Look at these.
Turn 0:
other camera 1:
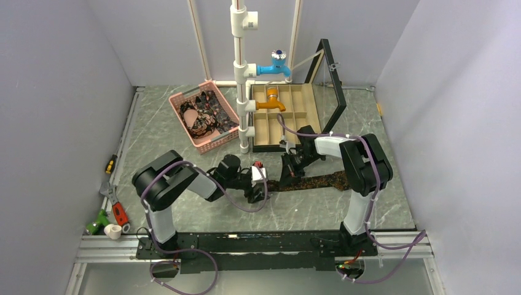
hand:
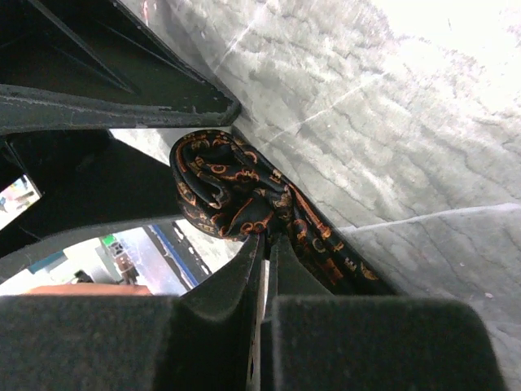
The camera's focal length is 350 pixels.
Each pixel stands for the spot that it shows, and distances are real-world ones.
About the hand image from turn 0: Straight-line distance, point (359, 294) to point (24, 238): 155 millimetres.
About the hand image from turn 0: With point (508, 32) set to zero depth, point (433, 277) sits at 43 millimetres.
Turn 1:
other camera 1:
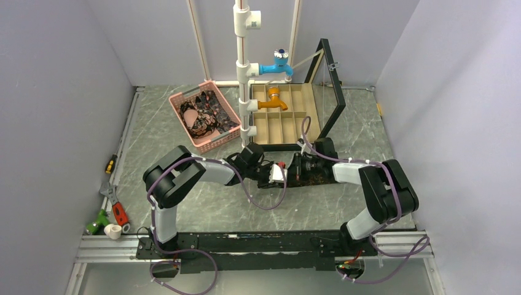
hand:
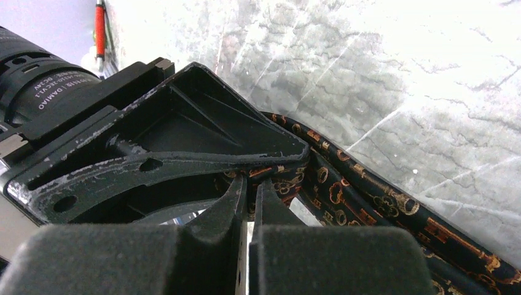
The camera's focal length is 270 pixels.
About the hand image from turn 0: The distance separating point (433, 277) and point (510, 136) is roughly 51 millimetres.
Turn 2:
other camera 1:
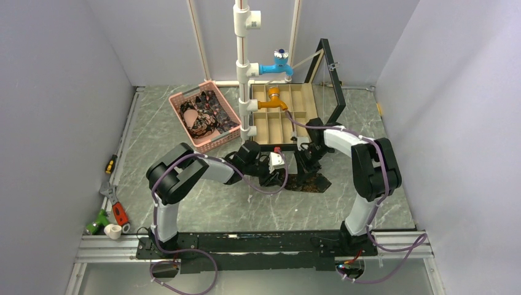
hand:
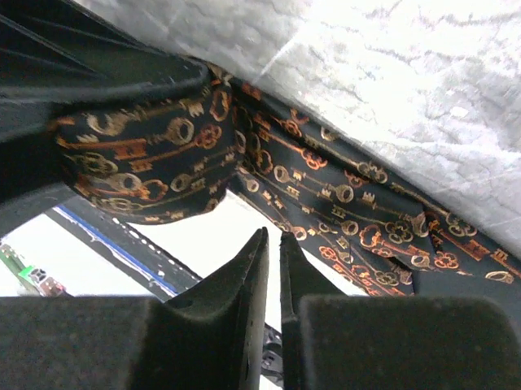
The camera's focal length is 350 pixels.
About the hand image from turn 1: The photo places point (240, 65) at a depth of 201 millimetres.
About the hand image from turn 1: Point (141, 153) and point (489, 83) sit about 134 millimetres from each other.
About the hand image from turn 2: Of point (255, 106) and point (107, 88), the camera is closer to point (107, 88).
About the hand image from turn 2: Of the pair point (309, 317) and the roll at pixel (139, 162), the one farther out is the roll at pixel (139, 162).
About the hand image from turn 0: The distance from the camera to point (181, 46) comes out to 154 millimetres.
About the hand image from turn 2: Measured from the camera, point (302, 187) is 155 millimetres away.
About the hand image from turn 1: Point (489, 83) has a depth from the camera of 88 millimetres.
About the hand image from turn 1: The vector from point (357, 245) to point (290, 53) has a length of 143 millimetres.
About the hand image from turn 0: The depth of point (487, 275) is 87 millimetres.
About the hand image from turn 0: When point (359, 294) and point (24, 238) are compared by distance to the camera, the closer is point (359, 294).
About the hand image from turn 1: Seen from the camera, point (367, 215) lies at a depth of 130 millimetres.
